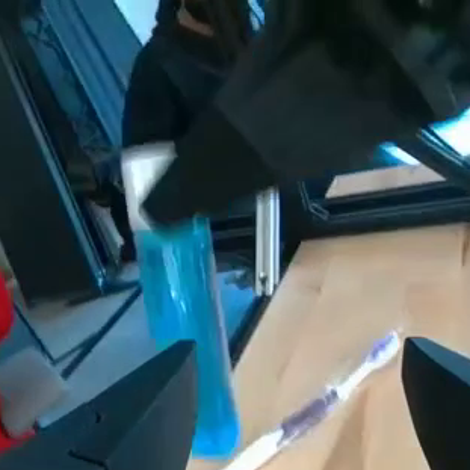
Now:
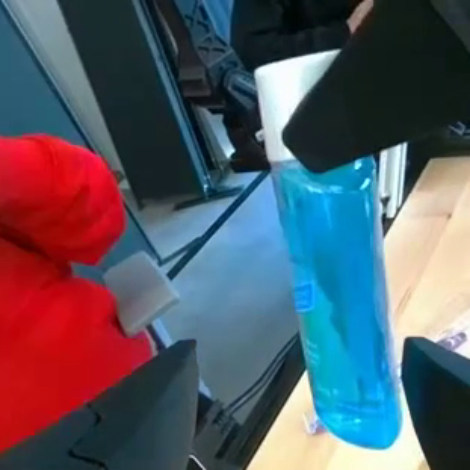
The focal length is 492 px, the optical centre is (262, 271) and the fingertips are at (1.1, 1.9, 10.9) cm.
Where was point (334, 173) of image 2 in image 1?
[179, 233]
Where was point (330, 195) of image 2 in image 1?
[176, 250]
